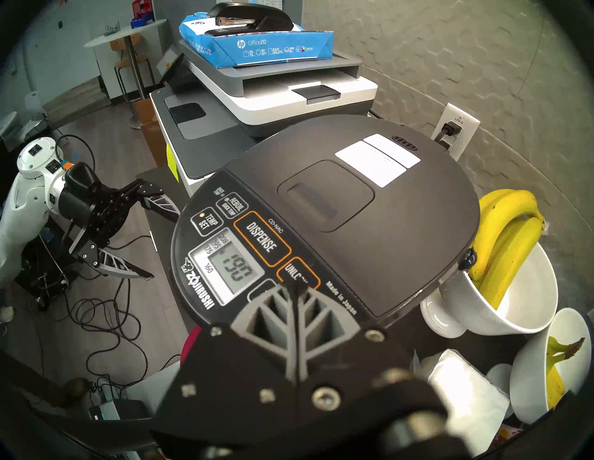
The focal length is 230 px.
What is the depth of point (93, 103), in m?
2.816
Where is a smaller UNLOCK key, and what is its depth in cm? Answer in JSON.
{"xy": [297, 273], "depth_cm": 13.4}
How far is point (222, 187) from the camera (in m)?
0.176
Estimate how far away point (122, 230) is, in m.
1.568
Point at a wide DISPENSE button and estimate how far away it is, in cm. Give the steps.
Location: (262, 238)
Endpoints: (251, 248), (273, 229)
Size in pixels = √((273 − 251)² + (248 − 229)²) = 29 px
True size ≈ 1.9 cm
Distance = focal length × true size ÷ size in pixels = 230 × 1.9 ÷ 29 = 15.1 cm
